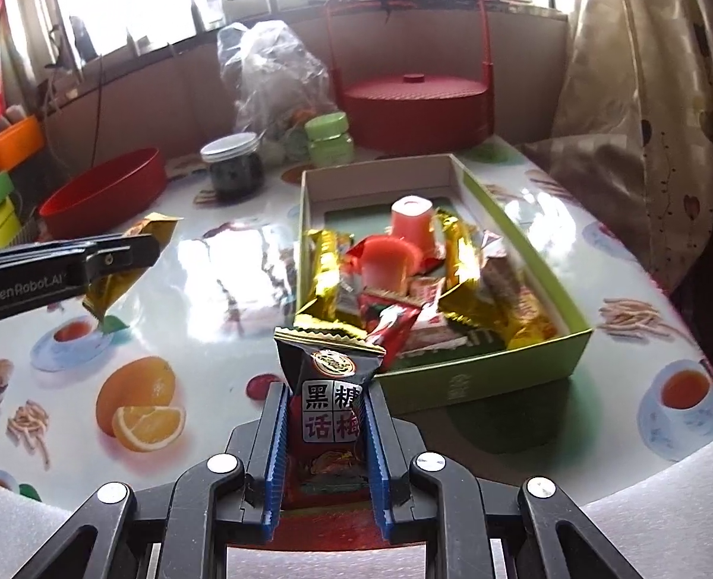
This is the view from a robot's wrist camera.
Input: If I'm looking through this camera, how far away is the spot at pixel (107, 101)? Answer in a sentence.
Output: The camera is separated from the spot at pixel (107, 101) by 20.7 inches.
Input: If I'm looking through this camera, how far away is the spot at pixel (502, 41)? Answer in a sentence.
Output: The camera is separated from the spot at pixel (502, 41) by 21.4 inches.
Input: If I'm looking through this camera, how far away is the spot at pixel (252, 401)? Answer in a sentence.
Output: The camera is separated from the spot at pixel (252, 401) by 7.6 inches.
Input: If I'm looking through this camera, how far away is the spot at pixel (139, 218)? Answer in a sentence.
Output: The camera is separated from the spot at pixel (139, 218) by 16.2 inches.
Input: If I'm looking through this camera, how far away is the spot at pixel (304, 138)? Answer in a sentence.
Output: The camera is separated from the spot at pixel (304, 138) by 18.2 inches.
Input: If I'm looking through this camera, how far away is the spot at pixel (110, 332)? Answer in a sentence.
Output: The camera is separated from the spot at pixel (110, 332) by 9.8 inches.
